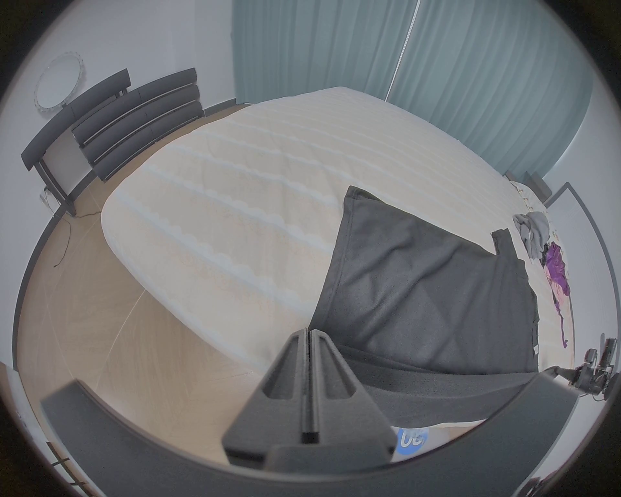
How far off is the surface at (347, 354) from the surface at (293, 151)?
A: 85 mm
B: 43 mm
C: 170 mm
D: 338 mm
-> D: 338 mm
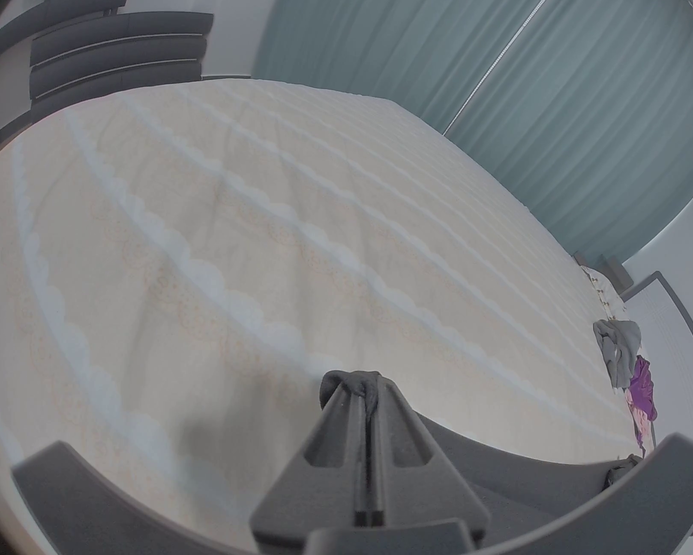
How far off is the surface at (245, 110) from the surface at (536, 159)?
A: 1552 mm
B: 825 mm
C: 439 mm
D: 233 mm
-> A: 1552 mm
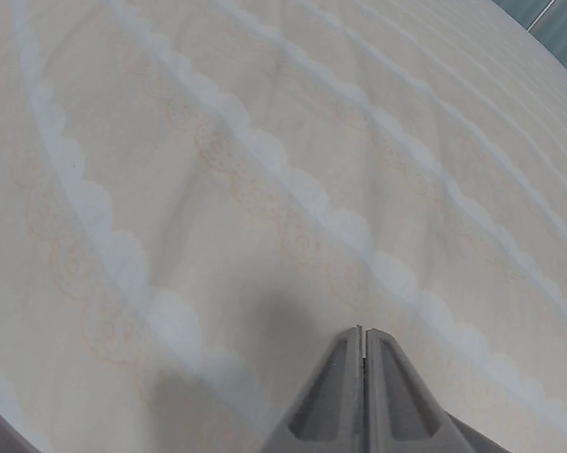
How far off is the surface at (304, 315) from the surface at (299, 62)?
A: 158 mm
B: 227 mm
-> A: 158 mm
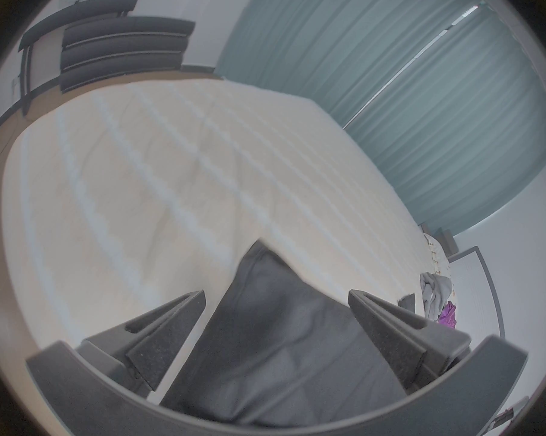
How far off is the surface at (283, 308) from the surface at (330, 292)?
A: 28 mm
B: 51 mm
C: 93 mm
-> C: 93 mm
